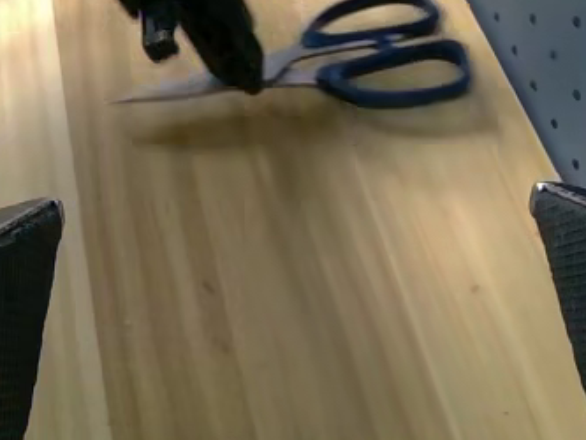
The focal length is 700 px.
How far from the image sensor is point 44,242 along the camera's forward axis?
0.309 feet

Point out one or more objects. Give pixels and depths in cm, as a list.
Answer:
- blue-handled scissors (359, 67): 36.2 cm

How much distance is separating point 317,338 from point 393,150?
0.351 ft

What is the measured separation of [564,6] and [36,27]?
0.272m

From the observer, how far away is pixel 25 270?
8.5 cm

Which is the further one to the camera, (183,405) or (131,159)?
(131,159)

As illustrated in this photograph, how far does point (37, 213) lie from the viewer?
9.4 cm

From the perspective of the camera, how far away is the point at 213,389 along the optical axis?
287mm

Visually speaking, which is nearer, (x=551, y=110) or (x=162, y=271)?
(x=162, y=271)

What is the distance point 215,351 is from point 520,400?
5.09 inches

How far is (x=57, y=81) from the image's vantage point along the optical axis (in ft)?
1.130

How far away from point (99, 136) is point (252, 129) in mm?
76

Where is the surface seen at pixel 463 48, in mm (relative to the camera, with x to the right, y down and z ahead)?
(92, -94, 378)

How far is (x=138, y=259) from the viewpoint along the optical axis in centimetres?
30.8

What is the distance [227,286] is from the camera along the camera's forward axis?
0.308 metres

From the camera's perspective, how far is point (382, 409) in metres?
0.293

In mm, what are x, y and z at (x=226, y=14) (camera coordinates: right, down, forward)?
(-28, -87, 285)
